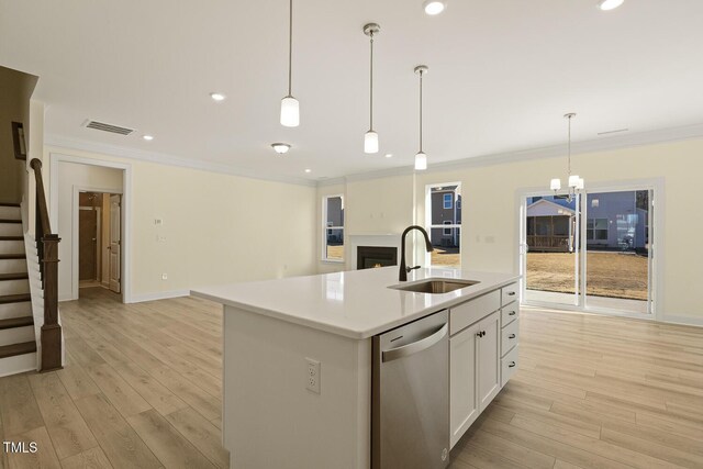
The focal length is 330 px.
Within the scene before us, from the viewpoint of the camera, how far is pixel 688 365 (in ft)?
10.3

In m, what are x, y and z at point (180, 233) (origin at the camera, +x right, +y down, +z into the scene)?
(-3.29, -0.02, 6.32)

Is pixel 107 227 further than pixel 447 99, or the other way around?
pixel 107 227

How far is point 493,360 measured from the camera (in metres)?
2.26

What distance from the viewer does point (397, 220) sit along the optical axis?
7.41 m

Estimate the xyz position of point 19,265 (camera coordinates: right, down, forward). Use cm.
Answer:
(-366, 34, 362)

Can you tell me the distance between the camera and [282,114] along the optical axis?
202 cm

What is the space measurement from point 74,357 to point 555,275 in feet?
23.9

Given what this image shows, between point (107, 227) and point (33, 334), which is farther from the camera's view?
point (107, 227)

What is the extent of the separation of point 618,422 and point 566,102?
124 inches

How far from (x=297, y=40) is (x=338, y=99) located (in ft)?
3.76

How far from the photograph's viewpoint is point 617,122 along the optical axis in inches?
169

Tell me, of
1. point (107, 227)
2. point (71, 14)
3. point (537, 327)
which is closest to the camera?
point (71, 14)

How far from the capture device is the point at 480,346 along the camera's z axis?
2039 mm

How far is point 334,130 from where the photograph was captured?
4715 millimetres

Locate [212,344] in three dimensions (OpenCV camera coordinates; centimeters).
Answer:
(-153, 121, 362)

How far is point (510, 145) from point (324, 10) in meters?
4.32

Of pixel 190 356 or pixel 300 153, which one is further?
pixel 300 153

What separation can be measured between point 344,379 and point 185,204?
6211mm

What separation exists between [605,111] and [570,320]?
2.87 m

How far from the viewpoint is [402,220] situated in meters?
7.32

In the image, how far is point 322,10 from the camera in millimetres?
2188

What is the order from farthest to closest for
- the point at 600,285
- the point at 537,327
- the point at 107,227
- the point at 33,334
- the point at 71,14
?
the point at 107,227 > the point at 600,285 > the point at 537,327 > the point at 33,334 > the point at 71,14
